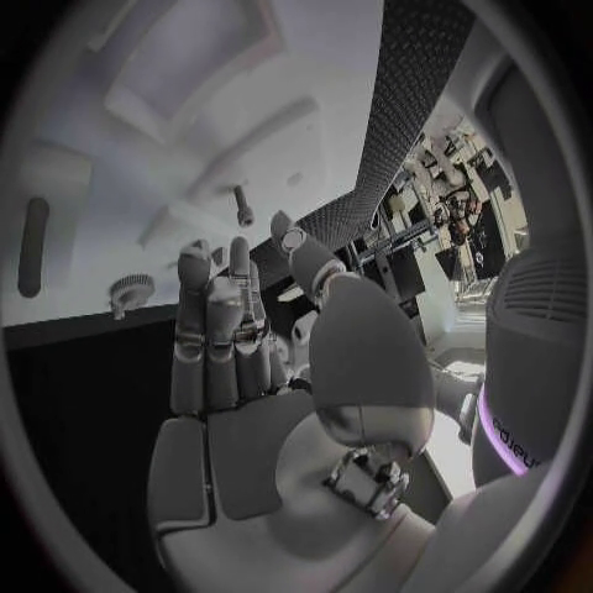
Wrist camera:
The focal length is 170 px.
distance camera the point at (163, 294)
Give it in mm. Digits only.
232

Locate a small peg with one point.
(242, 204)

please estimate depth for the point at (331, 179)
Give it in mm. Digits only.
182

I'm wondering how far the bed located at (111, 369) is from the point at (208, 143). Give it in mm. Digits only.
Not in view

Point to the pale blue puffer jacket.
Not in view

